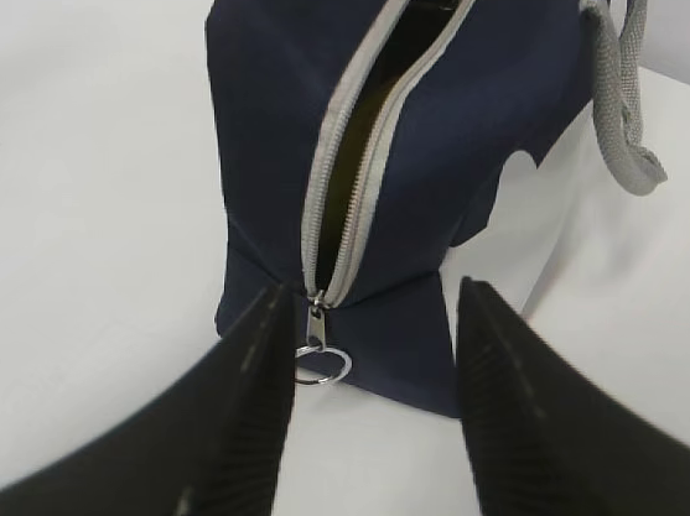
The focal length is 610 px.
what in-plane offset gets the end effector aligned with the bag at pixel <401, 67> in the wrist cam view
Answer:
Right: 0.012 m and up: 0.023 m.
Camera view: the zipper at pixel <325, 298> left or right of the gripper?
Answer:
Left.
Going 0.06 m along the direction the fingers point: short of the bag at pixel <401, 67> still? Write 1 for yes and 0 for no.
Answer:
1
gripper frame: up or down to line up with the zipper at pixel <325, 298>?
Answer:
Down.
